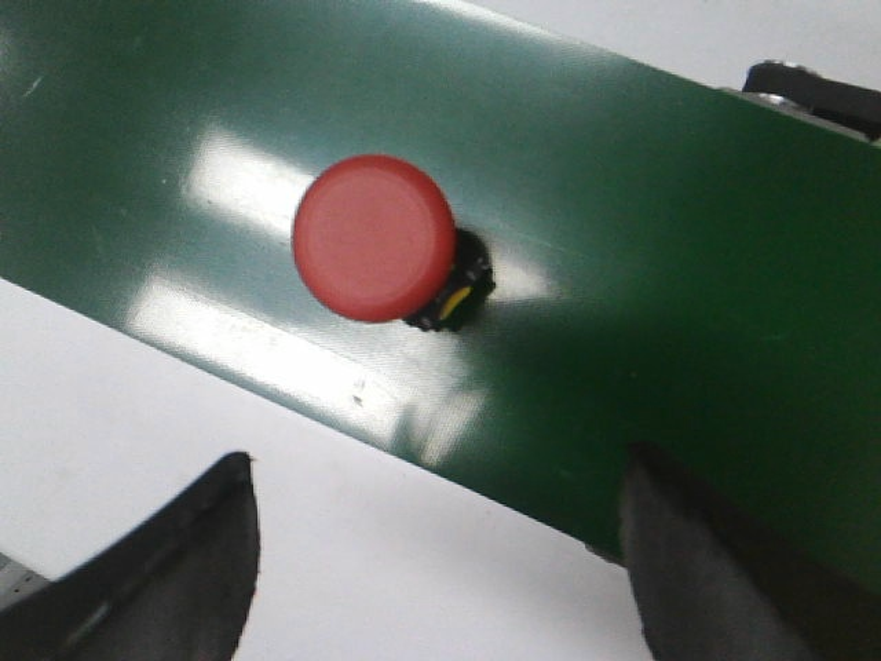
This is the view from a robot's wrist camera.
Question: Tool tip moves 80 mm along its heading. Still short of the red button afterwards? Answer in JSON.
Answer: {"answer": false}

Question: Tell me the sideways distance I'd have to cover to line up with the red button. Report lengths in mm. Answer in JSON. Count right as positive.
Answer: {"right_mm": -16}

